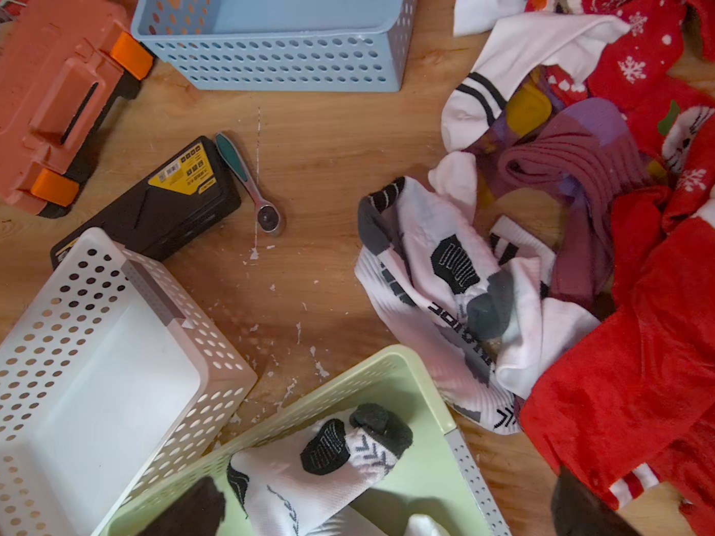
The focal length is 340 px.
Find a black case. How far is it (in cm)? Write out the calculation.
Pixel: (154, 220)
Edge pixels: (124, 192), (168, 255)
Span in the image = √((168 − 124)² + (255 − 192)²) = 77 px
Real span ≈ 9.3 cm
Distance from the camera = focal length × real span ÷ span in the image = 340 × 9.3 ÷ 77 = 41.1 cm
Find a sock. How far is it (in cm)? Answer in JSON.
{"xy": [294, 480], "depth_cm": 25.4}
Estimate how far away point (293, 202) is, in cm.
38.3
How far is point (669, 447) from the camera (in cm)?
22.5
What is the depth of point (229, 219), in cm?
40.0
